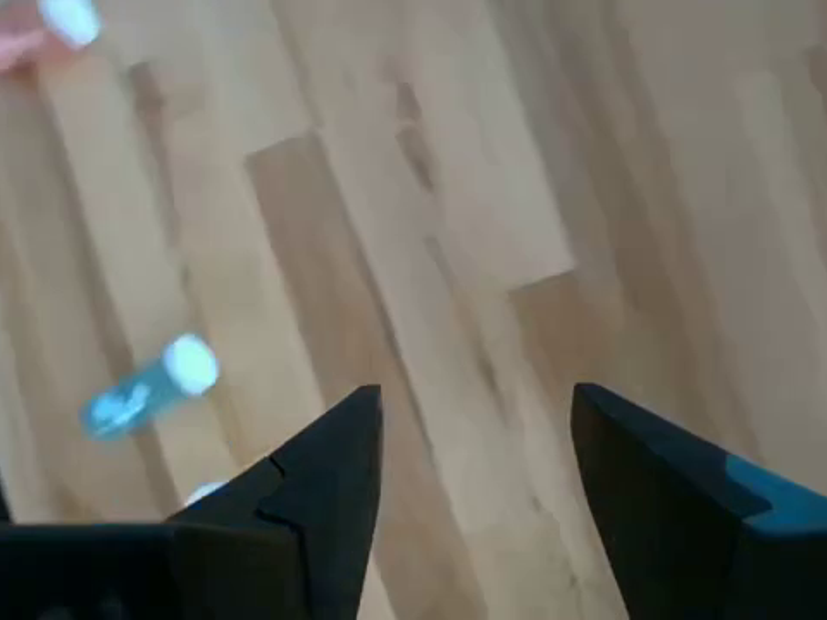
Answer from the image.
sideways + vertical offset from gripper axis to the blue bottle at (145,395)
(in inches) 6.0 inches left, 3.1 inches down
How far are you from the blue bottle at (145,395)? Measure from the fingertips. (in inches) 8.8 inches
